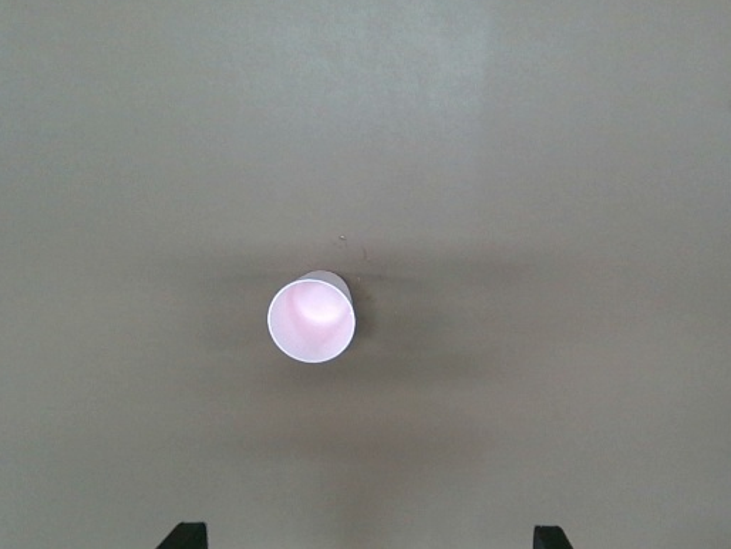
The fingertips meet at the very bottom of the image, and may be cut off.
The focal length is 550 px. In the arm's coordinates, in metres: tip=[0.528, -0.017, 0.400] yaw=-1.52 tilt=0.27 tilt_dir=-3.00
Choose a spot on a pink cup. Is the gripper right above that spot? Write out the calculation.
Pink cup: pixel (310, 315)
Going straight down, the gripper lands at: (386, 249)
Offset right in the image ≈ -0.077 m
Offset up in the image ≈ -0.062 m
Image right, in the arm's axes = (cos(yaw), sin(yaw)) = (cos(-1.52), sin(-1.52)) = (0.051, -0.999)
Image up, in the arm's axes = (-sin(yaw), cos(yaw)) = (0.999, 0.051)
Move = offset right × image right + offset up × image up = -0.077 × (0.051, -0.999) + (-0.062) × (0.999, 0.051) = (-0.066, 0.074) m
Target = tip + move = (0.528, -0.017) + (-0.066, 0.074) = (0.462, 0.057) m
Length of the move = √((-0.066)² + 0.074²) = 0.099 m
Lined up (within 0.02 m)? 0.099 ≥ 0.02, so no
